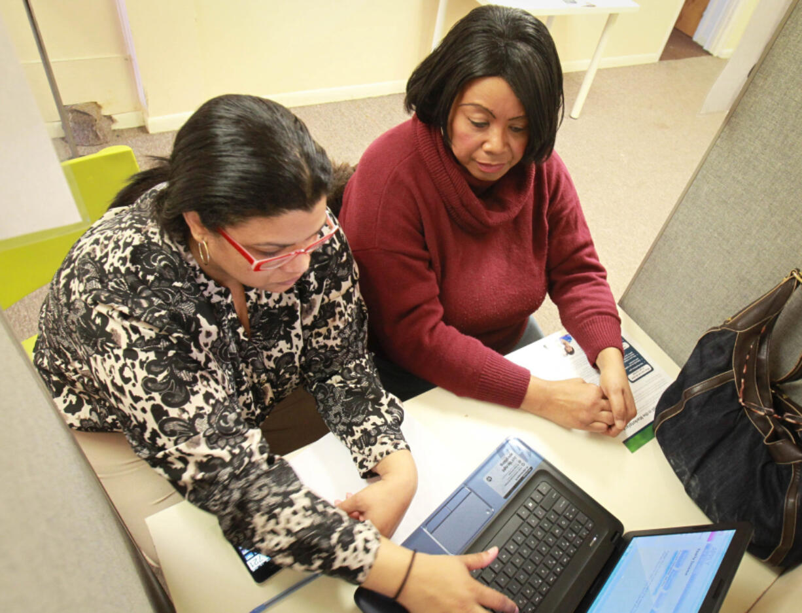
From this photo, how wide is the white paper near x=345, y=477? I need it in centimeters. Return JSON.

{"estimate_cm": 17.5}

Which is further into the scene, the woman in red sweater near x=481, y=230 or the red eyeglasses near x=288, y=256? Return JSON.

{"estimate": "woman in red sweater"}

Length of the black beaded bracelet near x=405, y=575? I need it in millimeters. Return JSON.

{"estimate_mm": 65}

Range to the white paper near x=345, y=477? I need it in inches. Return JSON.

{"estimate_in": 40.0}

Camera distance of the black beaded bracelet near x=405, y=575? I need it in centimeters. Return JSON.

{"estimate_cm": 88.5}

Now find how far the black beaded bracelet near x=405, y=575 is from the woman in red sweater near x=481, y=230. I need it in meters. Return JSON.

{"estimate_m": 0.559}

